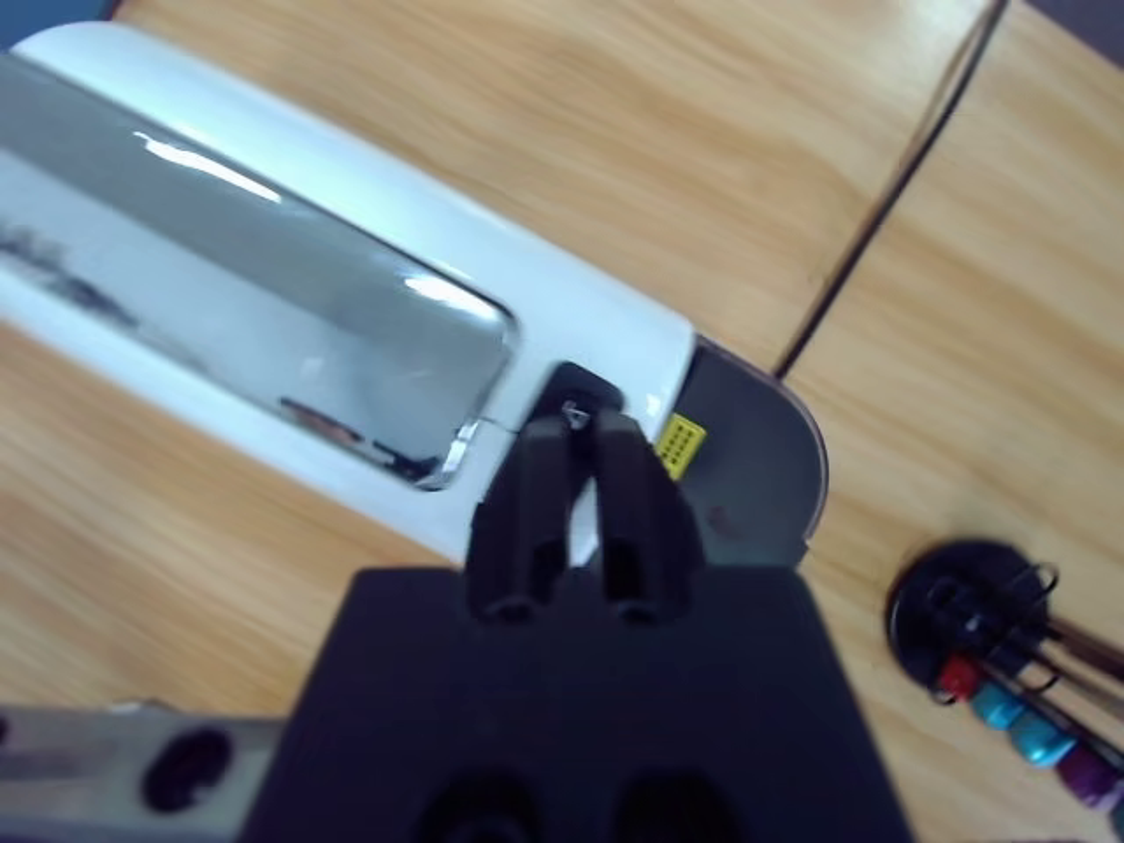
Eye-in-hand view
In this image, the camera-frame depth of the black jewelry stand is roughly thirty-four centimetres.
